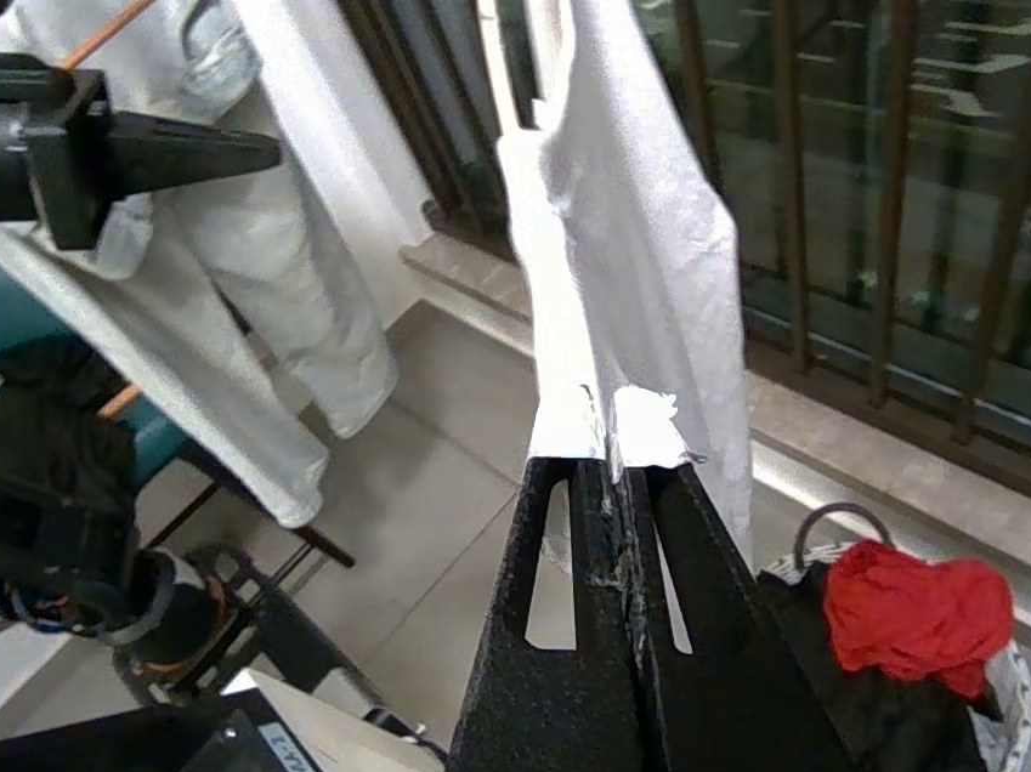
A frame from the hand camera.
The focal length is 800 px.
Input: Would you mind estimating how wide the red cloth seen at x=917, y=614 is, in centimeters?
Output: About 13.9cm.
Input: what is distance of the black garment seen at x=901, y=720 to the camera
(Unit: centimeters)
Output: About 90.1cm.
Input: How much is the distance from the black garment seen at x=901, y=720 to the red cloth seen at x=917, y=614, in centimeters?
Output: About 12.1cm.
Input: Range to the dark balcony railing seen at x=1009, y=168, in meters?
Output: About 0.769m.
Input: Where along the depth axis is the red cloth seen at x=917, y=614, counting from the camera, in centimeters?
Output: About 91.5cm.
